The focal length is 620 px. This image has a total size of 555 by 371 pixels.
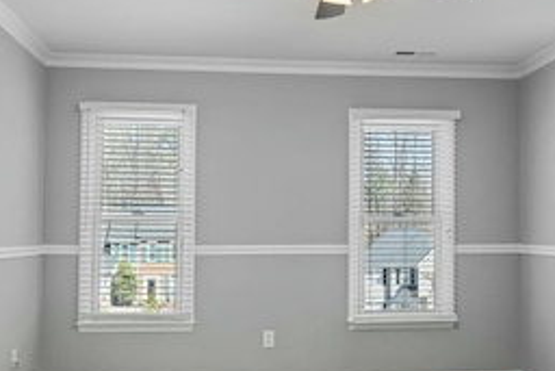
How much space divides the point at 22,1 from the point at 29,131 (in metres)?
0.94

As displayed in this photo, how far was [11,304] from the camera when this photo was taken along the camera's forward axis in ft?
13.1

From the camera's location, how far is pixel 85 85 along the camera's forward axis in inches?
189

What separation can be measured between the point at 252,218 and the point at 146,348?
1.28m

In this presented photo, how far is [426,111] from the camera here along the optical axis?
16.4 ft

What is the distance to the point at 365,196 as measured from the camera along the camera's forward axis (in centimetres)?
494

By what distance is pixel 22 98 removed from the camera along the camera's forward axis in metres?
4.29

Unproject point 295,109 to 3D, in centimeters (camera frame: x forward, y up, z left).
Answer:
(493, 56, -15)

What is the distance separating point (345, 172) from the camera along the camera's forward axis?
4923 mm

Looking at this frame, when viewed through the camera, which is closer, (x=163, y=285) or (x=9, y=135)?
(x=9, y=135)

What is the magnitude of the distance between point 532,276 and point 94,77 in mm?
3703

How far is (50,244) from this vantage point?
4.66 meters

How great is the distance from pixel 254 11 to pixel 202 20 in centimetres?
37

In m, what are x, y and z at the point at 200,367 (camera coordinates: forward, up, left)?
(4.63, -1.41, 0.59)

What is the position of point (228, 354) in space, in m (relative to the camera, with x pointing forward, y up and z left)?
(4.66, -1.32, 0.38)

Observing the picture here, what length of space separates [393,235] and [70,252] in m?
2.51

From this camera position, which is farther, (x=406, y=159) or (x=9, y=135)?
(x=406, y=159)

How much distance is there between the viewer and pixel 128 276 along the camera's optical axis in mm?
4712

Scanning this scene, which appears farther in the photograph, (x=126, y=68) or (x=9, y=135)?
(x=126, y=68)

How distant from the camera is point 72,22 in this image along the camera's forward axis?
164 inches

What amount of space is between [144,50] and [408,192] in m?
2.30
